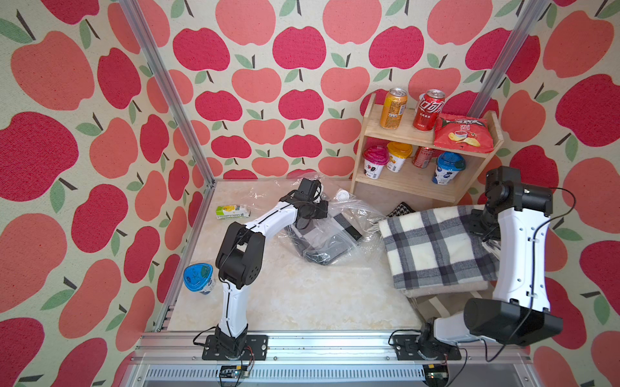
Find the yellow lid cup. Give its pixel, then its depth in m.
(398, 152), 0.895 m
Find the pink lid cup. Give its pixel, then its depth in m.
(375, 157), 0.868 m
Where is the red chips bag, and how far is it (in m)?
(478, 136), 0.701 m
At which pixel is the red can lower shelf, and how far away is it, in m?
(422, 157), 0.930 m
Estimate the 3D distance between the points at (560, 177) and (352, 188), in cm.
61.2
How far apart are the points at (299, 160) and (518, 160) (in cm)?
84.9
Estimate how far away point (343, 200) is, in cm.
100.8
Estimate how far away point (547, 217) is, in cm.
43.6
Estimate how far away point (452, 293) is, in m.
0.833
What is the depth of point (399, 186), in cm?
92.6
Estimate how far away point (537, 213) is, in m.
0.437
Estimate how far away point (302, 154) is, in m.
1.153
